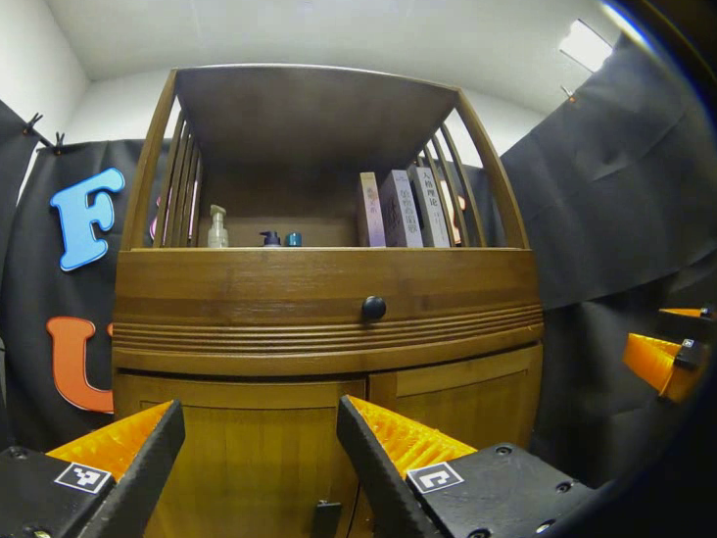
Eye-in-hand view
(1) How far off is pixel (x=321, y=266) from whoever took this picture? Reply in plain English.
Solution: Somewhere near 0.316 meters.
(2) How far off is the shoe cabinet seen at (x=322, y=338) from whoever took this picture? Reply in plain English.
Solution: Somewhere near 0.296 meters.
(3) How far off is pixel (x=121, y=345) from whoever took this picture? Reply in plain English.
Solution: Somewhere near 0.229 meters.
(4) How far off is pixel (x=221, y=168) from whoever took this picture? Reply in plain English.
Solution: Somewhere near 0.684 meters.
